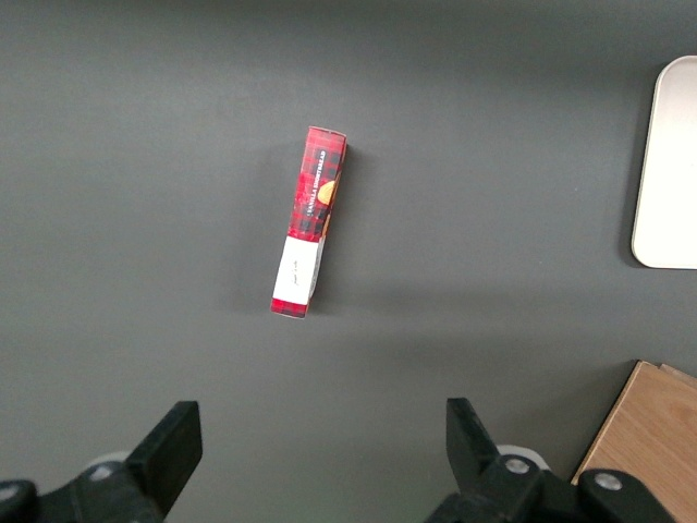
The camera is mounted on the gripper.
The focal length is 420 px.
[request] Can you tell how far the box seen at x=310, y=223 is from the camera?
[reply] ~19.2 inches.
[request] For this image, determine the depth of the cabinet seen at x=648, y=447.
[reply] ~20.5 inches.
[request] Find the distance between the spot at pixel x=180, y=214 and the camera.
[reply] ~21.1 inches.
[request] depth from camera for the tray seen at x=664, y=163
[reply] ~21.0 inches.
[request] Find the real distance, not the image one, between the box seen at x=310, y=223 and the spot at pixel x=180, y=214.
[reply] ~7.0 inches.
